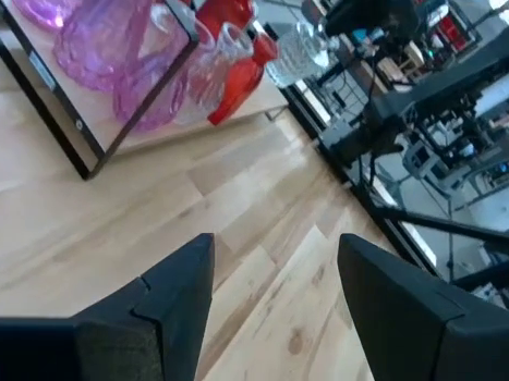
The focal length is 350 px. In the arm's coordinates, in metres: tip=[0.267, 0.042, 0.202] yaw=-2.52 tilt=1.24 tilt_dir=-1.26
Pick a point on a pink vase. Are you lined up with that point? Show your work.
Pink vase: at (100, 37)
Going straight down, the gripper lands: below the image
Error right in the image ≈ -0.082 m
Error up in the image ≈ 0.238 m
Image right, in the arm's axes = (cos(yaw), sin(yaw)) = (cos(-2.52), sin(-2.52)) = (-0.813, -0.582)
Image up, in the arm's axes = (-sin(yaw), cos(yaw)) = (0.582, -0.813)
Move = error right × image right + error up × image up = -0.082 × (-0.813, -0.582) + 0.238 × (0.582, -0.813) = (0.205, -0.146) m
New position = tip + move = (0.267, 0.042) + (0.205, -0.146) = (0.472, -0.104) m
Length of the move = √(0.205² + (-0.146)²) = 0.252 m
Lined up (within 0.02 m)? 0.252 ≥ 0.02, so no
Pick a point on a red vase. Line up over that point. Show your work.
Red vase: at (245, 72)
Going straight down, the gripper lands: below the image
Error right in the image ≈ 0.055 m
Error up in the image ≈ 0.304 m
Image right, in the arm's axes = (cos(yaw), sin(yaw)) = (cos(-2.52), sin(-2.52)) = (-0.813, -0.582)
Image up, in the arm's axes = (-sin(yaw), cos(yaw)) = (0.582, -0.813)
Move = error right × image right + error up × image up = 0.055 × (-0.813, -0.582) + 0.304 × (0.582, -0.813) = (0.132, -0.279) m
New position = tip + move = (0.267, 0.042) + (0.132, -0.279) = (0.399, -0.237) m
Length of the move = √(0.132² + (-0.279)²) = 0.309 m
Lined up before the move (within 0.02 m)? 0.309 ≥ 0.02, so no
